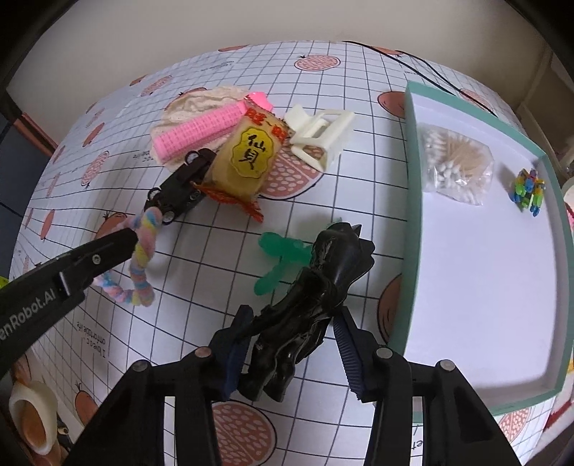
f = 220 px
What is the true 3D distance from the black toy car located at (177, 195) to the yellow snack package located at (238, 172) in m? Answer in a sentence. Going straight from the black toy car located at (177, 195) to the yellow snack package located at (238, 172) covers 0.056 m.
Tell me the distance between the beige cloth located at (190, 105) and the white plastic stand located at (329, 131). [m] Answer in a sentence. The segment joining the beige cloth located at (190, 105) and the white plastic stand located at (329, 131) has a length of 0.138 m.
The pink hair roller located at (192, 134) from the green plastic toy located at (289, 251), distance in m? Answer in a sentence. A string stretched from the pink hair roller located at (192, 134) to the green plastic toy located at (289, 251) would measure 0.117 m.
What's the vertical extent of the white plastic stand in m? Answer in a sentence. As it sits, the white plastic stand is 0.031 m tall.
